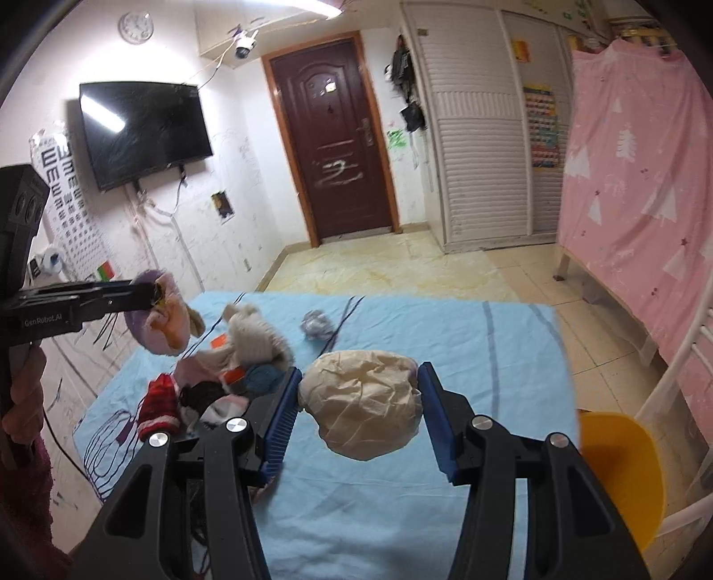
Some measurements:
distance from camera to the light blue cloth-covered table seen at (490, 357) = 23 cm.
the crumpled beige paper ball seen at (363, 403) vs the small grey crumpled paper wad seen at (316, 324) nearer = The crumpled beige paper ball.
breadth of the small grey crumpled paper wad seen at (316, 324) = 3 cm.
